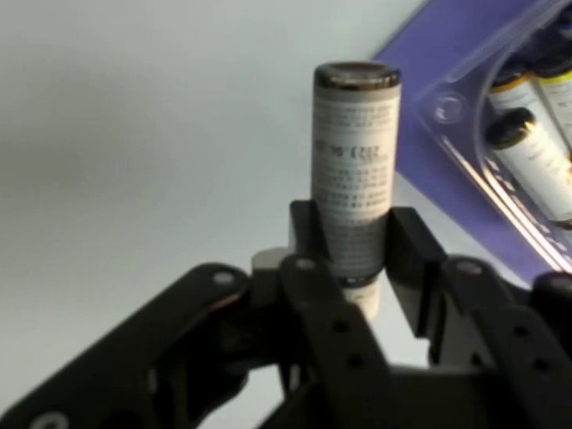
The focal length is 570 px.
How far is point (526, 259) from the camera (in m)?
0.334
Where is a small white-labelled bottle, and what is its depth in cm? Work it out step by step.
Pixel: (354, 152)
Opposite edges: (311, 188), (392, 190)
Apparent span = √((392 - 311)² + (190 - 188)²) = 81 px
Actual span ≈ 2.3 cm
Distance from the camera = focal length · actual span / apparent span = 570 · 2.3 / 81 = 16.2 cm
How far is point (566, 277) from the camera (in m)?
0.121
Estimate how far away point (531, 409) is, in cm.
7.7
